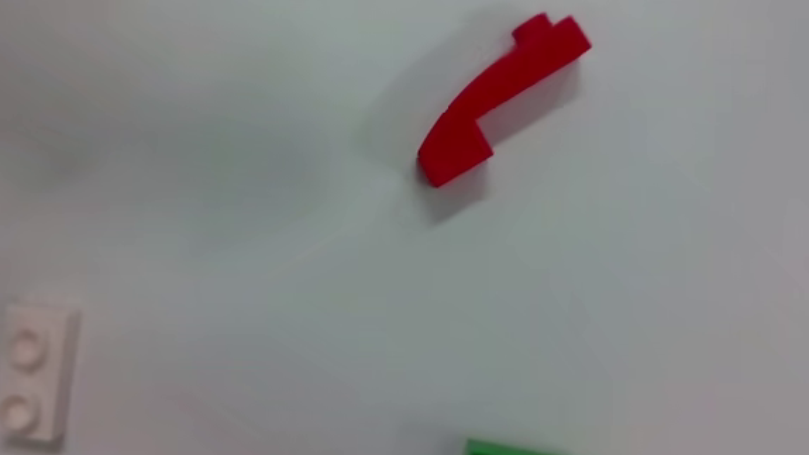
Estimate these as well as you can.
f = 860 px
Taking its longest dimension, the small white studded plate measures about 0.038 m.
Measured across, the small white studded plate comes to 0.017 m.
